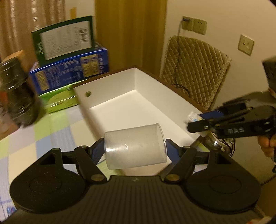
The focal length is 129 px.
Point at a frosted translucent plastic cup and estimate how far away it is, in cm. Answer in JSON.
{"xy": [136, 146], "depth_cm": 13.6}
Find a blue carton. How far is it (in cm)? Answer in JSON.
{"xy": [72, 70], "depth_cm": 38.2}
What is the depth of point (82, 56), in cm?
36.8
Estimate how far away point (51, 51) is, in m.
0.306
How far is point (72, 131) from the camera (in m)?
0.380
